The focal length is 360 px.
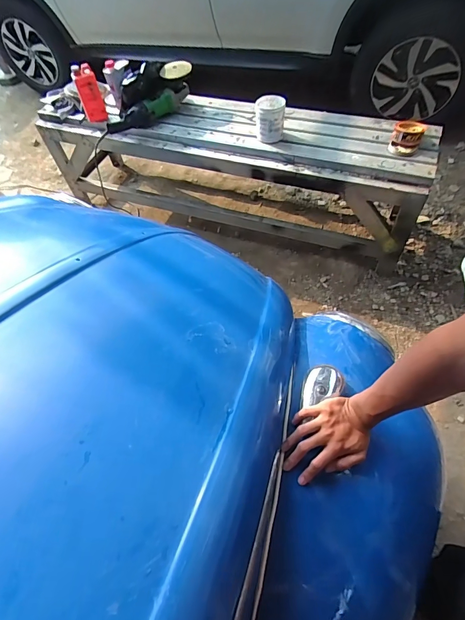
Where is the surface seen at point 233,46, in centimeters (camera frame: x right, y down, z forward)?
(0.4, -146.2, 198.8)

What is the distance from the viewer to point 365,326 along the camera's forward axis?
85.1 centimetres

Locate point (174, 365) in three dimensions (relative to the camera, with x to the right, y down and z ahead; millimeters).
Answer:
(-90, 86, 560)

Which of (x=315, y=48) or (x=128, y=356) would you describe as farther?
(x=315, y=48)

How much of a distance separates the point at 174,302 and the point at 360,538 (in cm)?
54.1

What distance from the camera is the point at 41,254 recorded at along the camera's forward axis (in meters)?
0.708

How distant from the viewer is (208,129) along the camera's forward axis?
1.474 meters

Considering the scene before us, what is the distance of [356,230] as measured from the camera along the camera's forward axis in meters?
1.733

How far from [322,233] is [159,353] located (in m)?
1.214

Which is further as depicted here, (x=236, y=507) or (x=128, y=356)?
(x=128, y=356)

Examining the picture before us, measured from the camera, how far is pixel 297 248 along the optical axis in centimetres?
176.3

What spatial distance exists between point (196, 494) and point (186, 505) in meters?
0.017

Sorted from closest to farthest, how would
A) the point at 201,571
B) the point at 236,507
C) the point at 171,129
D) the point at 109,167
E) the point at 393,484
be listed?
the point at 201,571 < the point at 236,507 < the point at 393,484 < the point at 171,129 < the point at 109,167

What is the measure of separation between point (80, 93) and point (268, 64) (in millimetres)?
991

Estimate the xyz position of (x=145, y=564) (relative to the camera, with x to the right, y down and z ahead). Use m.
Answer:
(-0.096, 0.281, 0.396)

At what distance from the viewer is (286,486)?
0.637m

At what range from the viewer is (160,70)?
5.004 feet

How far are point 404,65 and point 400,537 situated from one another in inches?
74.14

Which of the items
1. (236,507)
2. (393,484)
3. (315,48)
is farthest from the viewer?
(315,48)

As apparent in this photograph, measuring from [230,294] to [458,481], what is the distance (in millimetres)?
1002

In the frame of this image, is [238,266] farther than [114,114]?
No

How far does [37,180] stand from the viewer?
7.264ft

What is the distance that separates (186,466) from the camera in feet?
1.539
